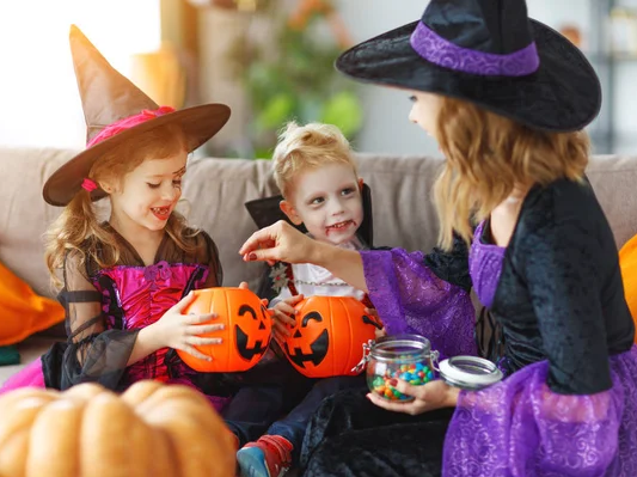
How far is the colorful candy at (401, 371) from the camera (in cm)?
160.4
